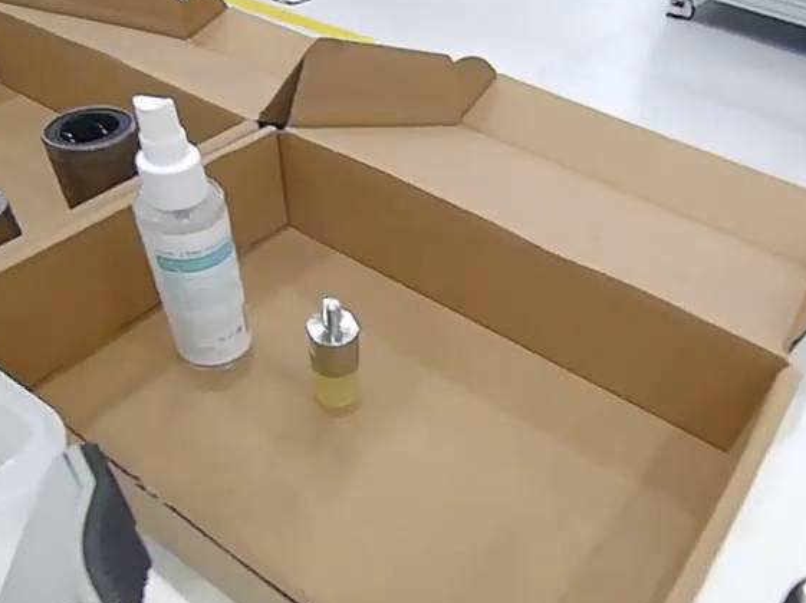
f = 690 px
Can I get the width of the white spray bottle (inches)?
Probably around 1.5 inches.
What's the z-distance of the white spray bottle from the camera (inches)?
Somewhere near 11.9 inches.
